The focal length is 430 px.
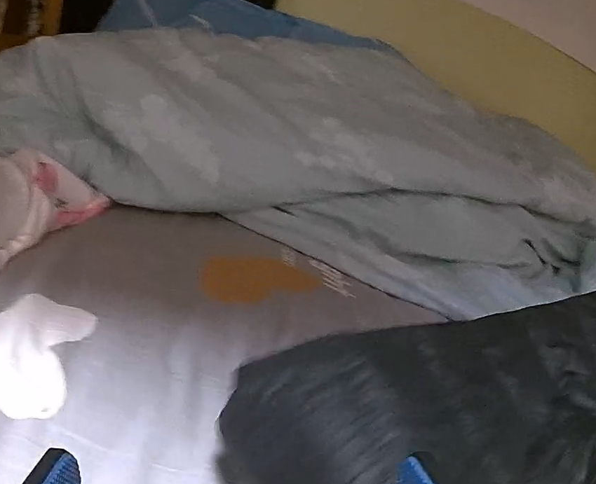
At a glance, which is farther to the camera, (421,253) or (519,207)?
(519,207)

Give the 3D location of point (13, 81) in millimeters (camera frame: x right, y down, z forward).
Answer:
(-399, -264, 509)

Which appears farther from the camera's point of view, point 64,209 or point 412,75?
point 412,75

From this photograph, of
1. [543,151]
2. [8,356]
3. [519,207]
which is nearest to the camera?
[8,356]

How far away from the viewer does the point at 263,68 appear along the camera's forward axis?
61.6cm

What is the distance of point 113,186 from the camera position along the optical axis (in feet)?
1.737

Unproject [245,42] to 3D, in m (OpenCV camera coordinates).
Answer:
(-0.073, -0.335, 0.658)

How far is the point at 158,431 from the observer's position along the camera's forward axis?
0.228 meters

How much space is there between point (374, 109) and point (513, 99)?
0.577m

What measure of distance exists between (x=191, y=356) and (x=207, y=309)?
0.072 m

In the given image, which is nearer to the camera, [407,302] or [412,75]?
[407,302]

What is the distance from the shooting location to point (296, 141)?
54.9 cm

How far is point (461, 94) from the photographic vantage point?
3.144 ft

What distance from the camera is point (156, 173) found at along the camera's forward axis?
1.734 feet

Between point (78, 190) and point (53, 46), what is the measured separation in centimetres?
26.1

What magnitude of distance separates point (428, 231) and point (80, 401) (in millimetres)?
489

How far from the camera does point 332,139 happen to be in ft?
1.832

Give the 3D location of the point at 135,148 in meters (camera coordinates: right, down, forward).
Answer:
(-0.203, -0.128, 0.525)

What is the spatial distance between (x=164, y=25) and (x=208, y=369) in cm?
75.7

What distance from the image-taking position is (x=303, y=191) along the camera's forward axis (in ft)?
1.826

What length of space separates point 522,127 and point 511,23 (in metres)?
0.317

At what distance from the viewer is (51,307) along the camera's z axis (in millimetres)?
311

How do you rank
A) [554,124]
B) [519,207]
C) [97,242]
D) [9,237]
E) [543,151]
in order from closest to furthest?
1. [9,237]
2. [97,242]
3. [519,207]
4. [543,151]
5. [554,124]
